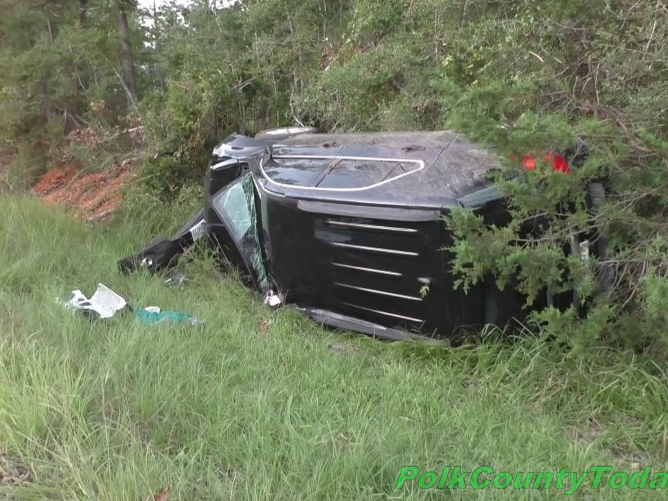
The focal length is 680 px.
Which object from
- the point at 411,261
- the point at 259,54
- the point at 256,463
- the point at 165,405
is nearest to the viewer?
the point at 256,463

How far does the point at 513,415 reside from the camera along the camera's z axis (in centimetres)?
329

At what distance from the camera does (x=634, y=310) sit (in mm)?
3539

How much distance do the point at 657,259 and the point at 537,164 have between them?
0.75 meters

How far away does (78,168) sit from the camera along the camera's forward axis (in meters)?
12.7

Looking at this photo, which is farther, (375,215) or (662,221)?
(375,215)

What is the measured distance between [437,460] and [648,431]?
1.09 metres

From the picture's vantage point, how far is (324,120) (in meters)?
8.17

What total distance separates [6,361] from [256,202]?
2228 millimetres

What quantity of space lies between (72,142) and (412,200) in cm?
1002

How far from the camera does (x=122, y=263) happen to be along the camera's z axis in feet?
19.8

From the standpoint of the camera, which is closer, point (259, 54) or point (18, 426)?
point (18, 426)

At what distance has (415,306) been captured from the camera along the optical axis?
13.2ft

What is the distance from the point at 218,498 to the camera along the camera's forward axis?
8.48 ft

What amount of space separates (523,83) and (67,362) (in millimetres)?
2763

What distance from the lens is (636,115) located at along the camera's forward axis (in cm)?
364

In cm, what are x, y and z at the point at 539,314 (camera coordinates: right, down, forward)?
(105, 33, 345)

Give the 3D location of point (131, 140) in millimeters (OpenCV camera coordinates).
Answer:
(-3571, -1948, 11961)

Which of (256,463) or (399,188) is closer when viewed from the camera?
(256,463)

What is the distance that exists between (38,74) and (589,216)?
36.9 feet

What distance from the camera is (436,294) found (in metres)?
3.89

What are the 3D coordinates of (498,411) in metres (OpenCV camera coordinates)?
(0.81, 0.79, 3.32)

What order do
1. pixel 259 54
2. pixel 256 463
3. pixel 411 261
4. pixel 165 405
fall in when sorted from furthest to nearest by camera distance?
pixel 259 54 > pixel 411 261 > pixel 165 405 > pixel 256 463
